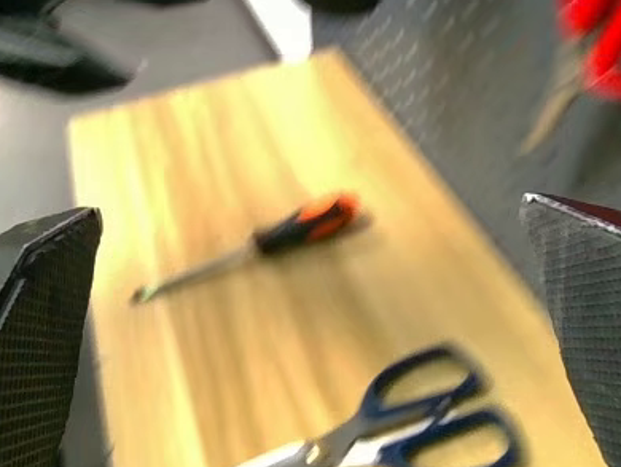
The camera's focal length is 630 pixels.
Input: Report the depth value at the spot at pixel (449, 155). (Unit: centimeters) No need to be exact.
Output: about 48 cm
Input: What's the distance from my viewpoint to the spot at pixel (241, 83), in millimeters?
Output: about 626 mm
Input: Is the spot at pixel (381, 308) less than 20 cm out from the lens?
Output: no
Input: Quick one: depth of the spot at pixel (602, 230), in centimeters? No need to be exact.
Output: about 8 cm
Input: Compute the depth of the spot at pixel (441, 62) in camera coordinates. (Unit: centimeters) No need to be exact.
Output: about 45 cm
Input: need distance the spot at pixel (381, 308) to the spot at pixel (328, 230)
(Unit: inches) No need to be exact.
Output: about 3 in
